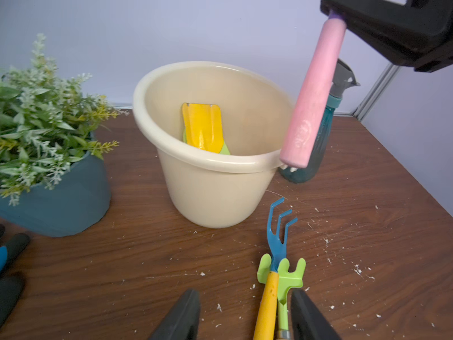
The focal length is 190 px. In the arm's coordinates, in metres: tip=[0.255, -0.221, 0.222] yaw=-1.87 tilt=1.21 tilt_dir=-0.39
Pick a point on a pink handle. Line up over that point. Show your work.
Pink handle: pixel (311, 97)
Spot straight below the gripper: (205, 335)
Offset right in the image ≈ 0.044 m
Offset up in the image ≈ 0.120 m
Image right, in the arm's axes = (cos(yaw), sin(yaw)) = (cos(-1.87), sin(-1.87)) = (-0.295, -0.956)
Image up, in the arm's axes = (-sin(yaw), cos(yaw)) = (0.956, -0.295)
Move = offset right * image right + offset up * image up = 0.044 * (-0.295, -0.956) + 0.120 * (0.956, -0.295) = (0.102, -0.077) m
Goal = tip + move = (0.255, -0.221) + (0.102, -0.077) = (0.357, -0.298) m
Distance to move = sqrt(0.102^2 + (-0.077)^2) = 0.128 m
Lined up before the move (within 0.02 m)? 0.128 >= 0.02, so no
